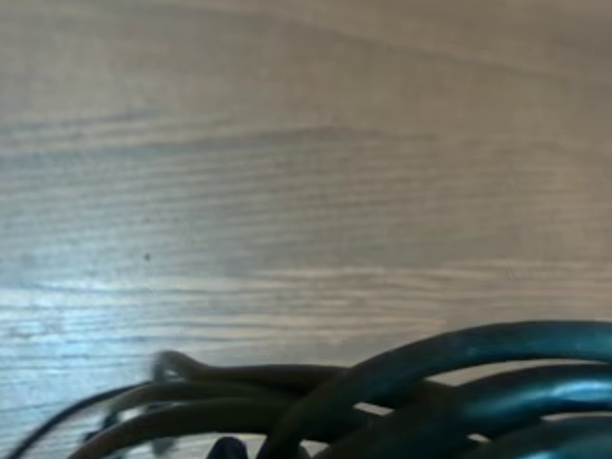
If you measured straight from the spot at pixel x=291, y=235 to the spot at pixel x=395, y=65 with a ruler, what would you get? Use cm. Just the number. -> 20.9
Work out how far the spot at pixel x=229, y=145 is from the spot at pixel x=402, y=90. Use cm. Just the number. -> 18.8
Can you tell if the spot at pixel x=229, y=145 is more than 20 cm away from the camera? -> Yep
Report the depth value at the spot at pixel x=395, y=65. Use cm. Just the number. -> 55.9
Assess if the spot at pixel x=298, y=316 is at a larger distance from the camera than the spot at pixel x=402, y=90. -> Nope
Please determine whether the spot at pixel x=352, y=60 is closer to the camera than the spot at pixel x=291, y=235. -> Nope
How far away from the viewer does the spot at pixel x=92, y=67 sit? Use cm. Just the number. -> 41.5
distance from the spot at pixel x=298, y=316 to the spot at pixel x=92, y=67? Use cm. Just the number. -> 22.5
